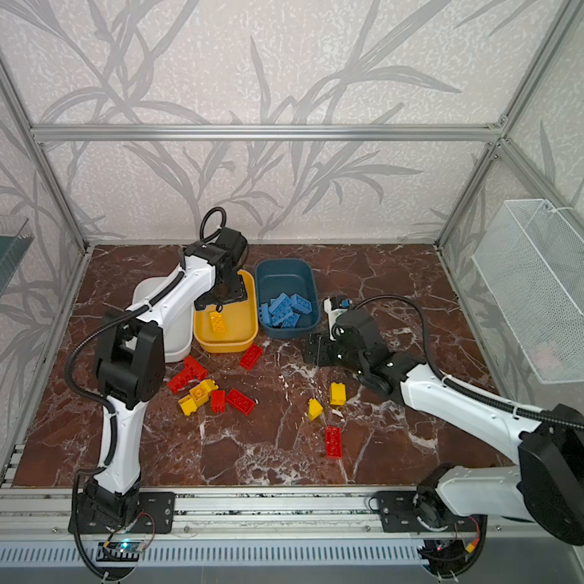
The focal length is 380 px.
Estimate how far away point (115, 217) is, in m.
1.19
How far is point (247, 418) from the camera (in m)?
0.87
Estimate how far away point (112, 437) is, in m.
0.59
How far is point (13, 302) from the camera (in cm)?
93.3
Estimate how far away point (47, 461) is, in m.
0.82
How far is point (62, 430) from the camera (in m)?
0.86
